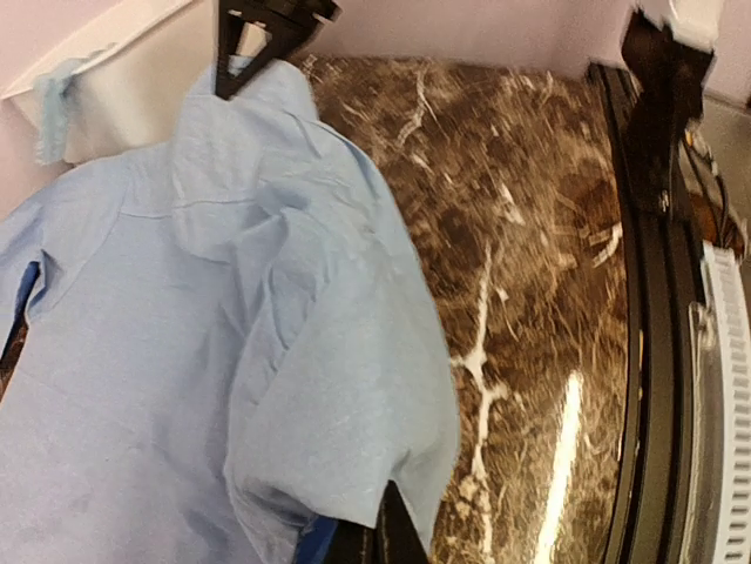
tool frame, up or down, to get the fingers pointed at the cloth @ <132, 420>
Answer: Down
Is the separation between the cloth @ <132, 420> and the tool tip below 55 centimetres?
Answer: Yes
